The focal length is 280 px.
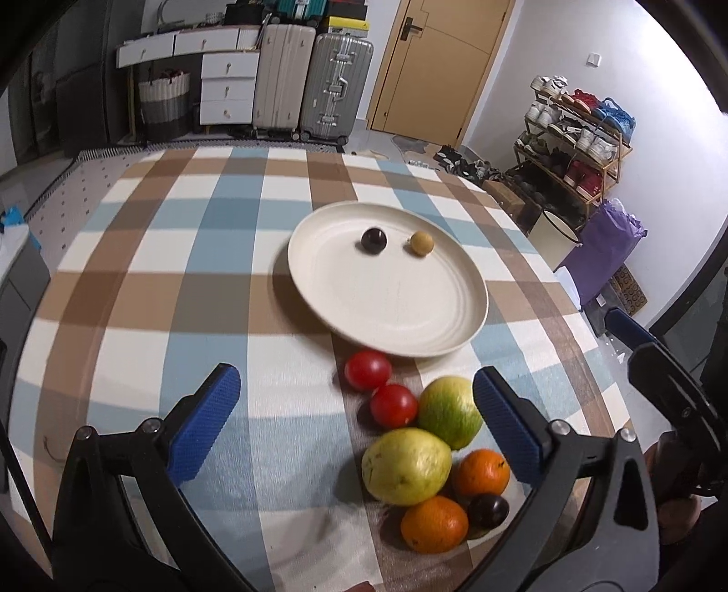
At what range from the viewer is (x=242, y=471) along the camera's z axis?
0.509 ft

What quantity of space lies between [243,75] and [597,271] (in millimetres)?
2523

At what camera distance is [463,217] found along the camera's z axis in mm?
486

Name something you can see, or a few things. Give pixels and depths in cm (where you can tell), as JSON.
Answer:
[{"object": "small tan round fruit", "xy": [421, 243], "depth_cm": 34.8}, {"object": "dark plum-like fruit", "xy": [488, 511]}, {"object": "pale yellow-green pear-shaped fruit", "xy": [406, 466], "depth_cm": 13.8}, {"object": "green-yellow round fruit", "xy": [450, 412], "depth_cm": 17.4}, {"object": "small dark round fruit", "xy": [373, 240], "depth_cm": 32.7}, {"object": "round cream-white plate", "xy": [455, 291], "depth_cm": 32.8}]

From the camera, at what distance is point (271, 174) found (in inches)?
16.86

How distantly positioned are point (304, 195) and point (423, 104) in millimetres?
2570

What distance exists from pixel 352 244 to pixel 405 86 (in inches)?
100.92

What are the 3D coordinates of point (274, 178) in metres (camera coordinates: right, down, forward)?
(-0.135, -0.177, 0.422)

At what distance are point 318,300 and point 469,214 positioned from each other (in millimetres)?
380

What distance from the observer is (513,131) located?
1.933 metres

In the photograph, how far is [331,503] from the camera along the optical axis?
0.154m

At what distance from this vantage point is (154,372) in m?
0.181

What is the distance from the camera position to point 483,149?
236.4 cm

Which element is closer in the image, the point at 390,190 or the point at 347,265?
the point at 347,265

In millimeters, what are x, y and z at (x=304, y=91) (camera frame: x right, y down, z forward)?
(-366, -1360, 1598)

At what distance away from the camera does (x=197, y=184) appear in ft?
1.204

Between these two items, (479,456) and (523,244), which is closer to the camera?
(479,456)

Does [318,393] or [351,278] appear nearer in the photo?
[318,393]
